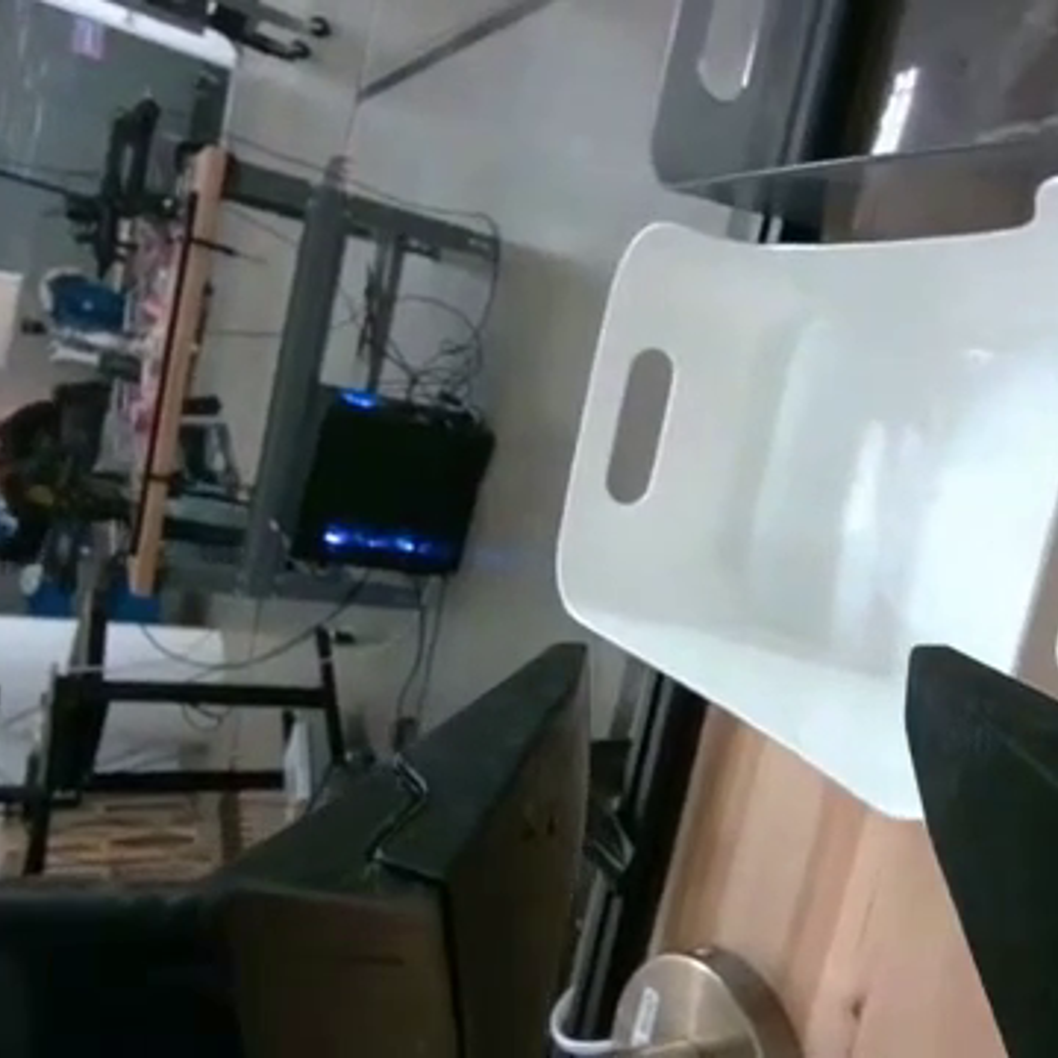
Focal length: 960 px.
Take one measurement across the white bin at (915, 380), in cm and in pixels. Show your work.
Actual span ≈ 13.9 cm
Edges: (823, 771), (970, 235)
Span in the image = √((970 - 823)² + (771 - 235)²) = 556 px
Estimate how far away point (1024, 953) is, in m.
0.080
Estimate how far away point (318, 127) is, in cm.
402.7
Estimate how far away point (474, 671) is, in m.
2.704
